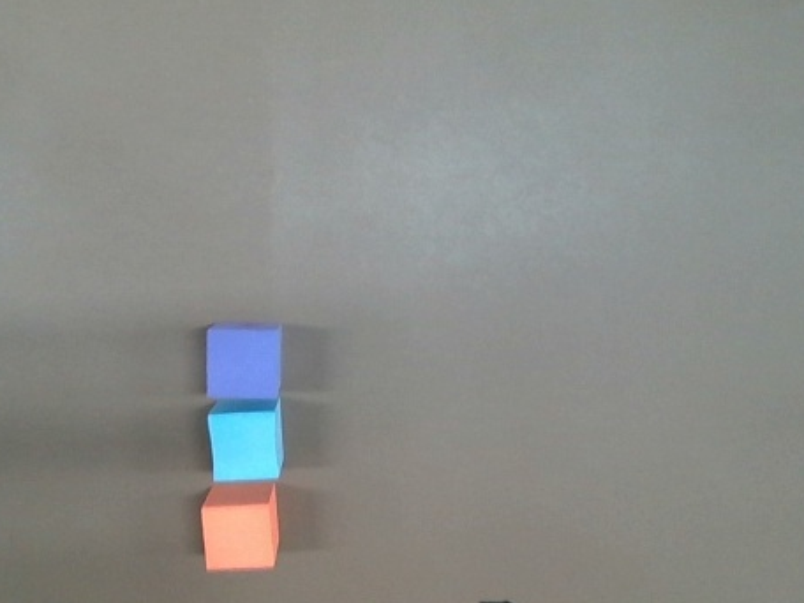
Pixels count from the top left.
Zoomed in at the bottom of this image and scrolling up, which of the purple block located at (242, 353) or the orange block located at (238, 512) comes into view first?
the orange block
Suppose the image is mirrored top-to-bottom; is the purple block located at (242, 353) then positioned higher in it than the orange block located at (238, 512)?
no
